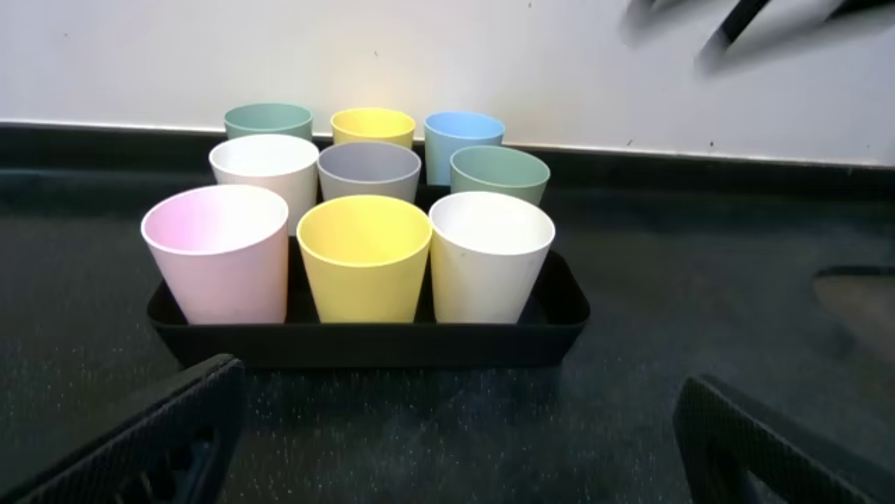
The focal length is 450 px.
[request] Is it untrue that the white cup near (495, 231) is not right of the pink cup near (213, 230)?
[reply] Yes.
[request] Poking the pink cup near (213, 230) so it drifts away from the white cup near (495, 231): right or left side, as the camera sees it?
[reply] Right.
